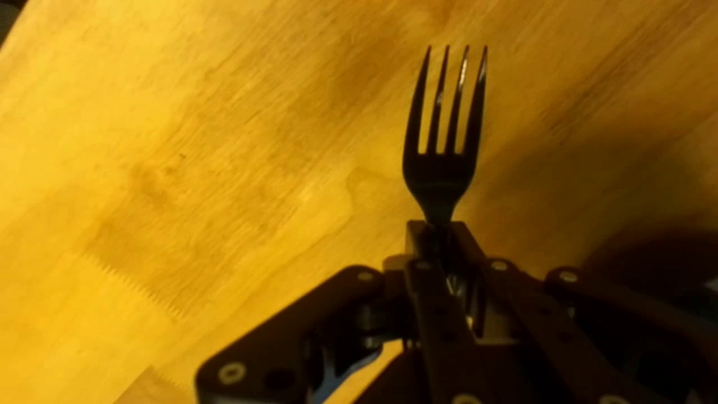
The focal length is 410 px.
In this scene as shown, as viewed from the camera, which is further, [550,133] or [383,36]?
[550,133]

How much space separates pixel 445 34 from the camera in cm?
18.5

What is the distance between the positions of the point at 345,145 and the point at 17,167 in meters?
0.163

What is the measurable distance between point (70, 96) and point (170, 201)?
6.4 centimetres

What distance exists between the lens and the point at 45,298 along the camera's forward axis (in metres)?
0.237

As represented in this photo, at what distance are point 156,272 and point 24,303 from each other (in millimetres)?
81

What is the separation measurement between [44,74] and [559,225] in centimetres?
26.7

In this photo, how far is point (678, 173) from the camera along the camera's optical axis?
0.218m

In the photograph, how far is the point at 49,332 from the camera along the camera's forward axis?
0.247 metres

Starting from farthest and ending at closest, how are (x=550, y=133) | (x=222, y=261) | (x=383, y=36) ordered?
(x=222, y=261), (x=550, y=133), (x=383, y=36)

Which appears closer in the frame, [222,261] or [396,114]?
[396,114]

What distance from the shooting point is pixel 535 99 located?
0.199 meters

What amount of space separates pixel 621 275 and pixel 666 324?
0.544 ft

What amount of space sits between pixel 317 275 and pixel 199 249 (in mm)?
66

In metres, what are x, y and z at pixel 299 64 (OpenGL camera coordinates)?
(-0.028, 0.064, -0.189)

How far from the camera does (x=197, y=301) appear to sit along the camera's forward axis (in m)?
0.241

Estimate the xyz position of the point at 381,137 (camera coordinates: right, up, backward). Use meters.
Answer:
(0.010, 0.033, -0.204)

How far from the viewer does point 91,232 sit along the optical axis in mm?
220

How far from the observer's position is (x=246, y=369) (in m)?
0.085

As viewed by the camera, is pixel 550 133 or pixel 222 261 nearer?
pixel 550 133

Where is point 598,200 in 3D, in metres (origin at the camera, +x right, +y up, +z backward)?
(0.129, 0.002, -0.223)

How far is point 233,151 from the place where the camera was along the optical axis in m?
0.204

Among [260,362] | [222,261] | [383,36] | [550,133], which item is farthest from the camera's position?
[222,261]
